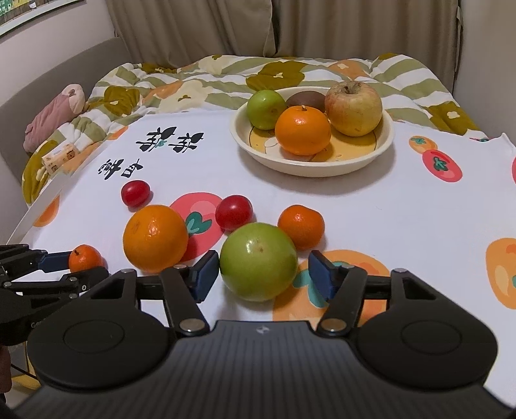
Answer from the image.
<question>Rotate the picture 270 degrees clockwise. Does the green apple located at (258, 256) end up below or above the orange located at (154, 239)?
A. above B. below</question>
<answer>A</answer>
<question>To slide the orange located at (154, 239) horizontally in the image until it touches the green apple, which way does the orange located at (154, 239) move, right or left?
A. left B. right</question>
<answer>B</answer>
